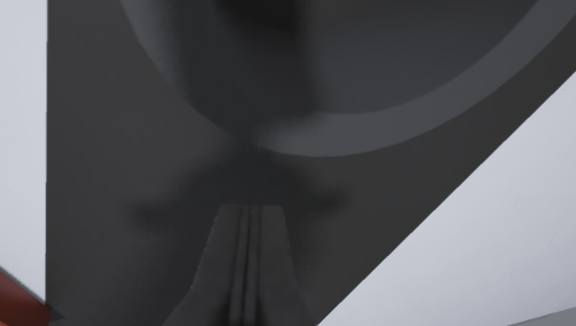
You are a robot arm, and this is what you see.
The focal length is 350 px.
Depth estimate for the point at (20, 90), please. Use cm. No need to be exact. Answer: 11 cm
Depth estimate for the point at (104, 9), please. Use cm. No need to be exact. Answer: 10 cm
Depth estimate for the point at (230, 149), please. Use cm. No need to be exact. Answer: 15 cm
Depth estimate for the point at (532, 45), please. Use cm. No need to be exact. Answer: 9 cm
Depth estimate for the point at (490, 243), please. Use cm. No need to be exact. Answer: 31 cm
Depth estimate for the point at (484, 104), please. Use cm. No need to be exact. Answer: 18 cm
